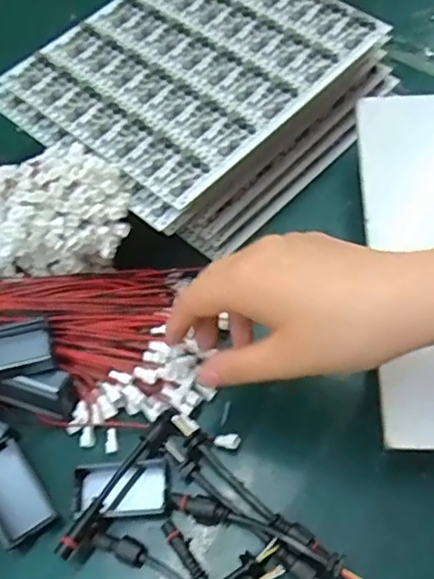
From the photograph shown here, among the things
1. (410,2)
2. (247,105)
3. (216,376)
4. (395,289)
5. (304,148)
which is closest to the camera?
(395,289)

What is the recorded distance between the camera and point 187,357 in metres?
0.357

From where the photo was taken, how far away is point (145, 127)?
38.2cm

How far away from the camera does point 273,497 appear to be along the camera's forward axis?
31.8 cm

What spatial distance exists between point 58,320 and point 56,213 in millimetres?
63

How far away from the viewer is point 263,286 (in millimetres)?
272

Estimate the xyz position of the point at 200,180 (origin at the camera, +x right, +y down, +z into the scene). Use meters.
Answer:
(-0.009, -0.063, 0.357)

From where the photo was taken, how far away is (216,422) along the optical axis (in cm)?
35.1

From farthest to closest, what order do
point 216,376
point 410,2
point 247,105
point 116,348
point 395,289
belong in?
1. point 410,2
2. point 247,105
3. point 116,348
4. point 216,376
5. point 395,289

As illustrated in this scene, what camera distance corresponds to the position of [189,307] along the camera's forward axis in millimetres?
304

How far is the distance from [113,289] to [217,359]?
0.318ft

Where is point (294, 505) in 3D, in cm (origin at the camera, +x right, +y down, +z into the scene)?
(4.1, 11.5, 31.4)

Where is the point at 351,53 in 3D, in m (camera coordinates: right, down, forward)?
(0.088, -0.154, 0.405)

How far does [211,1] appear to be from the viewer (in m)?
0.441

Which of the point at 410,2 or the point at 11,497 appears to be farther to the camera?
the point at 410,2

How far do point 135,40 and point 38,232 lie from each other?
0.553ft

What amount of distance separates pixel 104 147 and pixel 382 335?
0.697ft

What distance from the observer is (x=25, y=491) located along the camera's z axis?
0.324m

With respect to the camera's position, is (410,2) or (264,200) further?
(410,2)

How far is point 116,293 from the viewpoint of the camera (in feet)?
1.204

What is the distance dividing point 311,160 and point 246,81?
77mm

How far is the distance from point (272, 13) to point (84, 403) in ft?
0.962

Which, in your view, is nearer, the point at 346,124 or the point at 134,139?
the point at 134,139
